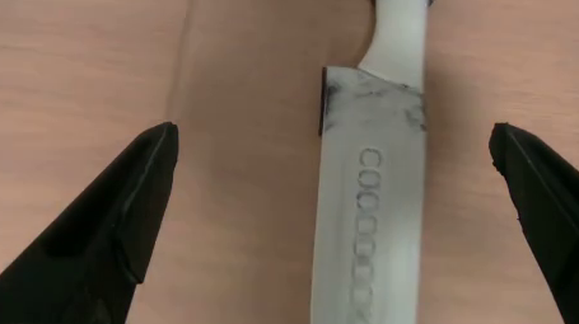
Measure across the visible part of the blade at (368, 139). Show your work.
True span ≈ 4.6 cm
Opposite edges: (321, 137), (425, 142)
Span in the image = sqrt((425 - 321)^2 + (142 - 137)^2) = 104 px
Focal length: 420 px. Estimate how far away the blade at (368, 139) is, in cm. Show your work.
Distance from the camera = focal length * true span / span in the image = 420 * 4.6 / 104 = 18.6 cm
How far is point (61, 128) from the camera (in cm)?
20.1
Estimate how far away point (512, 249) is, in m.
0.187
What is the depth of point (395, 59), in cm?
19.0
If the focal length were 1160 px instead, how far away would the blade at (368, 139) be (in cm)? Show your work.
Distance from the camera = focal length * true span / span in the image = 1160 * 4.6 / 104 = 51.3 cm
